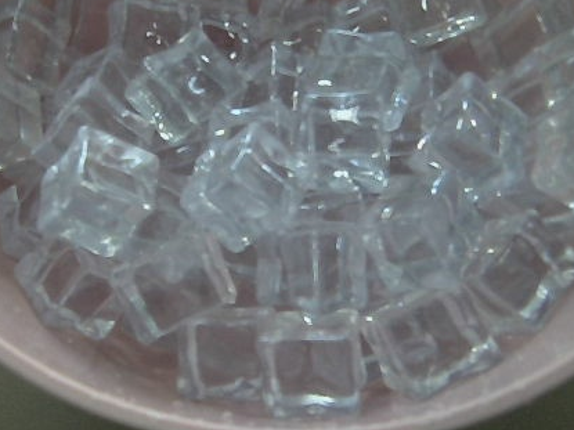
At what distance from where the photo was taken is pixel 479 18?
19.8 centimetres

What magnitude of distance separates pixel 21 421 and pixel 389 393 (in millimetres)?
120

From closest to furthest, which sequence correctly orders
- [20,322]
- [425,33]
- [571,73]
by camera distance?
[20,322]
[571,73]
[425,33]

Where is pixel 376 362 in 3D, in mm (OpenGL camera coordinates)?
(22, -36, -162)

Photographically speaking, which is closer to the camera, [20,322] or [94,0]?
[20,322]

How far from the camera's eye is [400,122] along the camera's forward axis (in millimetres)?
183

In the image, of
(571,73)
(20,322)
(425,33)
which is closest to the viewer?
(20,322)

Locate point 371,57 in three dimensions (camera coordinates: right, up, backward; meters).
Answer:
(0.024, 0.045, -0.185)

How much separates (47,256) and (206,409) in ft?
0.191

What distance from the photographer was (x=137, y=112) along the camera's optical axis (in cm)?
17.9

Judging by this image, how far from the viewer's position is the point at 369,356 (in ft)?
0.532

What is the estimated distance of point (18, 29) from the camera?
0.594 feet

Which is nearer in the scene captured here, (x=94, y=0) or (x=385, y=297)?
(x=385, y=297)

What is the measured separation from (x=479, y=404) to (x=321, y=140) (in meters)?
0.083

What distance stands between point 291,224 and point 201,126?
4.0cm

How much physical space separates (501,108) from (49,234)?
0.408ft

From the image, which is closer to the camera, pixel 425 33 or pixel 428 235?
pixel 428 235

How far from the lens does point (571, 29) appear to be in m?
0.176

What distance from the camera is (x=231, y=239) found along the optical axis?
166 mm

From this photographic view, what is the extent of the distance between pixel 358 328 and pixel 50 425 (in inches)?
4.28

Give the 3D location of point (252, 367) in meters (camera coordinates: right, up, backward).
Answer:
(-0.009, -0.038, -0.159)

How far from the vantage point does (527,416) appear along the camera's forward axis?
8.33 inches

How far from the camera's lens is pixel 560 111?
6.63 inches
